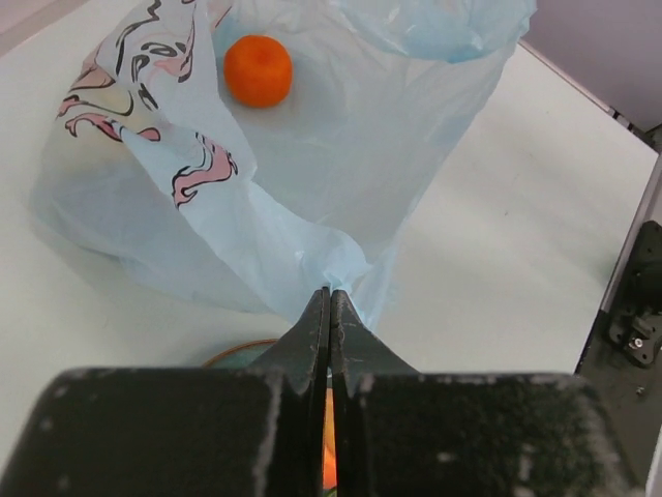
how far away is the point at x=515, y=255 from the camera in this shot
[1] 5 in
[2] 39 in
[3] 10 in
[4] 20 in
4
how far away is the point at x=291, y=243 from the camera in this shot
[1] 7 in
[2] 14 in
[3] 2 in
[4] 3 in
1
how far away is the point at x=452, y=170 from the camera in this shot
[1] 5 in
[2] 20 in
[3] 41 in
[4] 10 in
2
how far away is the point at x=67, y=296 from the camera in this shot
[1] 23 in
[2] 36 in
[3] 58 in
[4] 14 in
4
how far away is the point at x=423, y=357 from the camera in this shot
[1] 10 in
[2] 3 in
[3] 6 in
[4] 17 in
4
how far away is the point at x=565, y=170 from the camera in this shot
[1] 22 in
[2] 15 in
1
